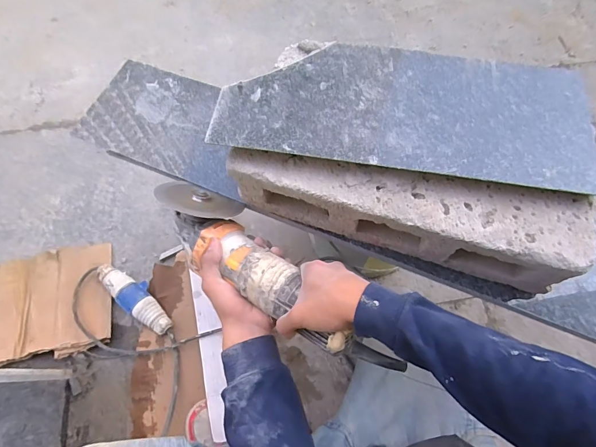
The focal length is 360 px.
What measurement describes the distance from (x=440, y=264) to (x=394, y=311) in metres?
0.158

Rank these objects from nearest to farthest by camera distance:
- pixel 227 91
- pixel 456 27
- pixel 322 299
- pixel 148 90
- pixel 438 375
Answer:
pixel 438 375, pixel 322 299, pixel 227 91, pixel 148 90, pixel 456 27

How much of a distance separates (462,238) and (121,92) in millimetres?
530

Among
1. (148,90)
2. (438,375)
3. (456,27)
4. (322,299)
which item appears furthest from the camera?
(456,27)

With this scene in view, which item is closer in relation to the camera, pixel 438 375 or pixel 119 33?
pixel 438 375

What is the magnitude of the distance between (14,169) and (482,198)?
3.480 ft

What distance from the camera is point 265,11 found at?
113.8 cm

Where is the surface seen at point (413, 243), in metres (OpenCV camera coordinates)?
(0.140, 0.025, 0.425)

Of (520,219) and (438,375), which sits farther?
(520,219)

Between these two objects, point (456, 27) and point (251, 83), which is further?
point (456, 27)

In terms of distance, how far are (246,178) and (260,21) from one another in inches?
35.86

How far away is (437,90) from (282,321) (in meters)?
0.314

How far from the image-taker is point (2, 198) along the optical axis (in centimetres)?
90.8

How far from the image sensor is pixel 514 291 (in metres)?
0.424

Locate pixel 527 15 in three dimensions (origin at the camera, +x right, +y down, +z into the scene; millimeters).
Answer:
(739, -666, 1110)

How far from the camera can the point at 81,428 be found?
27.60 inches

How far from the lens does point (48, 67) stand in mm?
1063

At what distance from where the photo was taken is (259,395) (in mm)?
370

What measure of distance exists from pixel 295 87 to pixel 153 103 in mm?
260

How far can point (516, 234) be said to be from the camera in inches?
14.02

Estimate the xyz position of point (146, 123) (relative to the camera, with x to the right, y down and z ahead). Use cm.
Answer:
(-22.1, -14.7, 54.6)

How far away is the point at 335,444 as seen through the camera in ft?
1.388

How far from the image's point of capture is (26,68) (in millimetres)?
1070
